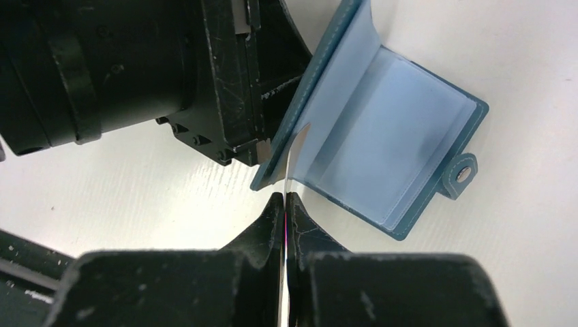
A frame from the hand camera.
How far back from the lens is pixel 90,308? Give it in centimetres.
3.0
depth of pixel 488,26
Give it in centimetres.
17.8
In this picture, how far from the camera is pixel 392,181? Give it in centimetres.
19.1
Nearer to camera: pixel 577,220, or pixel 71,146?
pixel 577,220
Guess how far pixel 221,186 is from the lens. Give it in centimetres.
20.9
